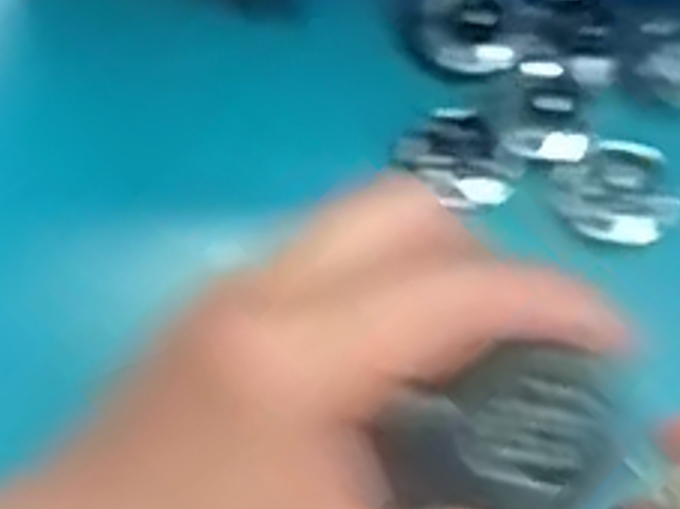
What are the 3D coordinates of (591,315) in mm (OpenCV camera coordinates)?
(48, 12, 329)

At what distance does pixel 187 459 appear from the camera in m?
0.316

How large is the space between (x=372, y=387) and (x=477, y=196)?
10.3cm

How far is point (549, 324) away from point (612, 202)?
97 millimetres

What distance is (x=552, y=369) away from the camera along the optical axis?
0.334 metres

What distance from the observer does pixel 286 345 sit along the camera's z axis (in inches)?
12.37

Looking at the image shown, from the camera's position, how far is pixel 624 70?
1.399 ft

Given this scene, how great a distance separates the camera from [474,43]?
42.5 centimetres

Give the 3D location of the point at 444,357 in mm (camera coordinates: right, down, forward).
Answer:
(20, 20, 321)

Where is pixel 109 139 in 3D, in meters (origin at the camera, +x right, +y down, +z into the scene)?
(-0.065, -0.033, 0.471)

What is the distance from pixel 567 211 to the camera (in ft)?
1.367

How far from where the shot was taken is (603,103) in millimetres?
424

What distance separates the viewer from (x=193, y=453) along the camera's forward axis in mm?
316

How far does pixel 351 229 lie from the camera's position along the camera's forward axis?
0.331 metres
